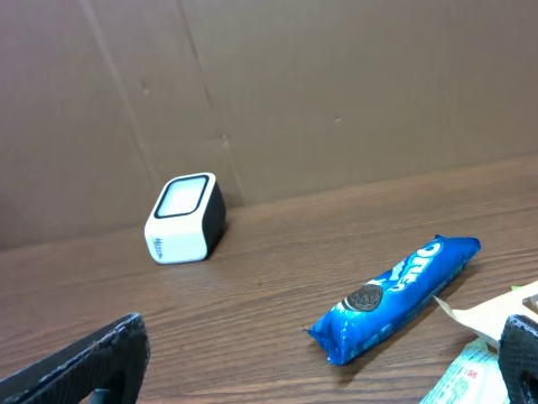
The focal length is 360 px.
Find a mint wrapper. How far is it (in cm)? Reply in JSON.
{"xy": [470, 383], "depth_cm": 23.0}
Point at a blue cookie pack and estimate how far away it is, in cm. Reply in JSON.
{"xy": [395, 296], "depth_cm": 31.9}
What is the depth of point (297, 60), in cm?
55.9
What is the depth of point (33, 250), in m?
0.676
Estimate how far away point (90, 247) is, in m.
0.636
